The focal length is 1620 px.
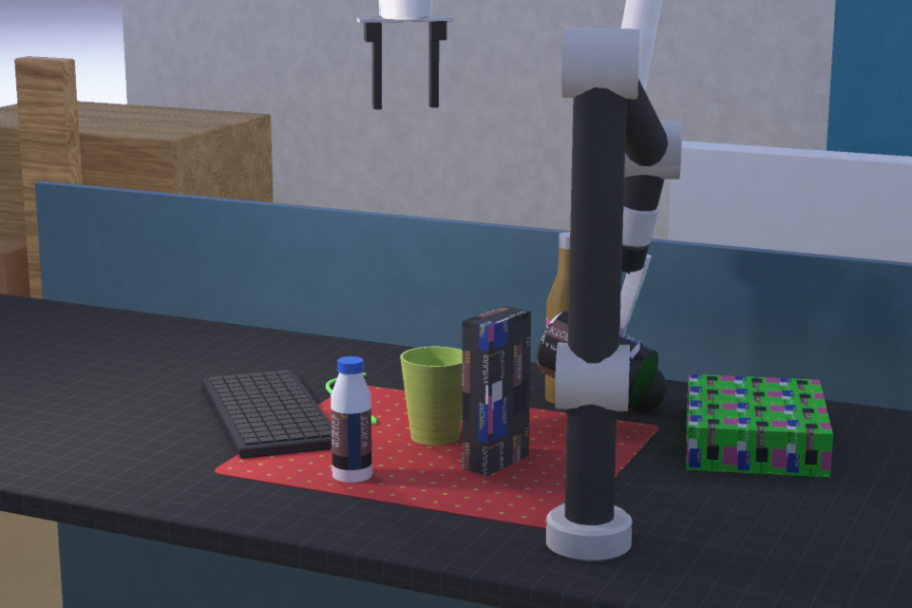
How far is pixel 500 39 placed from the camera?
6.015 meters

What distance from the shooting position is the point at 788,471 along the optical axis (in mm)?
1951

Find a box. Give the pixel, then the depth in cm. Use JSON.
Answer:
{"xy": [757, 426], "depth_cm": 195.7}

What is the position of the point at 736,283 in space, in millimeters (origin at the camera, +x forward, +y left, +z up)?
(2436, -422, 31)

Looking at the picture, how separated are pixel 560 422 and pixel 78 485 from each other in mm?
627

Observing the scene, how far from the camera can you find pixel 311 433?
203.9 centimetres

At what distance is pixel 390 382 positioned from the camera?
230.4 cm

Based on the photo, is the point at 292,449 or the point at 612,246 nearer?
the point at 612,246

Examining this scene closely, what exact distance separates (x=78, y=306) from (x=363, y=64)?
3869 millimetres

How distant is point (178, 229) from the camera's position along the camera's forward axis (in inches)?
111.12

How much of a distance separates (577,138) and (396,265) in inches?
41.83

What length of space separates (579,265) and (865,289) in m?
0.850

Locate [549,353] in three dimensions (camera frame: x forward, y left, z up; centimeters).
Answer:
(206.9, -11.9, -6.4)

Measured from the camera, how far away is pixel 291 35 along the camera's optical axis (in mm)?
6642

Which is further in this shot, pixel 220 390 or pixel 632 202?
pixel 220 390

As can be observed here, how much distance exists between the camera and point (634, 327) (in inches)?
99.23

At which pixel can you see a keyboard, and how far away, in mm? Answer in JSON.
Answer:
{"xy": [268, 413], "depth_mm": 2113}

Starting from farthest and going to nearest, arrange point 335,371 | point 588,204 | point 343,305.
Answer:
point 343,305
point 335,371
point 588,204

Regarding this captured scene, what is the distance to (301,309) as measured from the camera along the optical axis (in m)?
2.759
